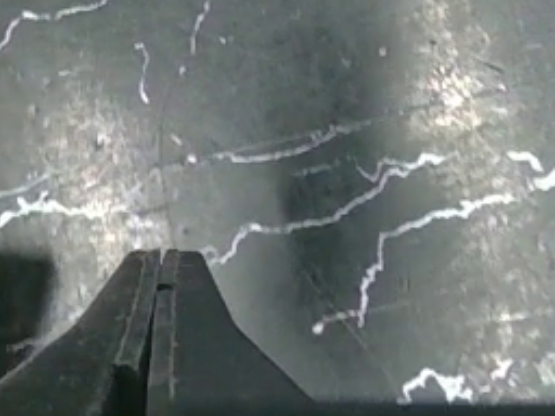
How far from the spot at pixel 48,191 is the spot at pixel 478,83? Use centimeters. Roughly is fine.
About 10 cm
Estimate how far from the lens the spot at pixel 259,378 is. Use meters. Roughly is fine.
About 0.09 m
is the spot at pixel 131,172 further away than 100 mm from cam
Yep
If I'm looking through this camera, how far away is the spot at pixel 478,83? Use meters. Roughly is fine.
About 0.20 m
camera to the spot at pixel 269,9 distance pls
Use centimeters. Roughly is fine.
About 21 cm
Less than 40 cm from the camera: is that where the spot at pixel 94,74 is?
Yep
